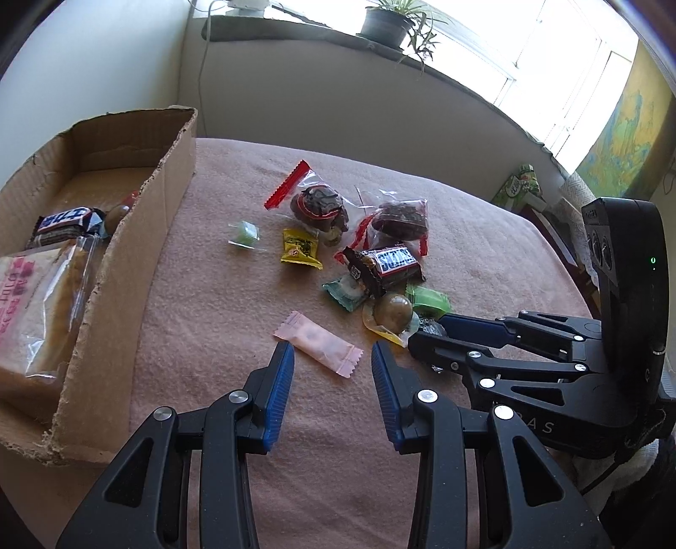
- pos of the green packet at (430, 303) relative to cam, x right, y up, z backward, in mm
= (74, -17, -186)
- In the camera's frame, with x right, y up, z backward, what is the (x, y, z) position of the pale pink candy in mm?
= (0, -40, -143)
